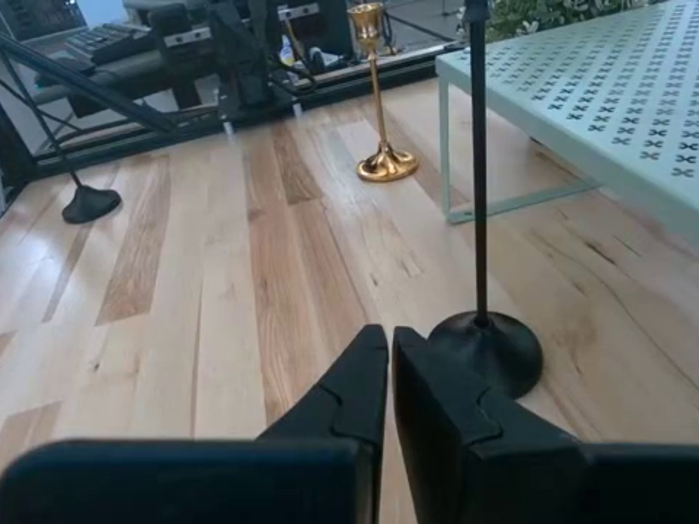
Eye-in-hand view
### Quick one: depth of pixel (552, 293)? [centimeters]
32 centimeters from the camera.

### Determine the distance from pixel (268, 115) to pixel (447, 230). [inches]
Roughly 16 inches.

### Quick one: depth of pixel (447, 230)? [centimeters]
40 centimeters, roughly.

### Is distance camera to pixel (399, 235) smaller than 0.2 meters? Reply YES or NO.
NO.

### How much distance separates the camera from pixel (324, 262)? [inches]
15 inches from the camera.

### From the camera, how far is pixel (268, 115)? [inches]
Roughly 27 inches.

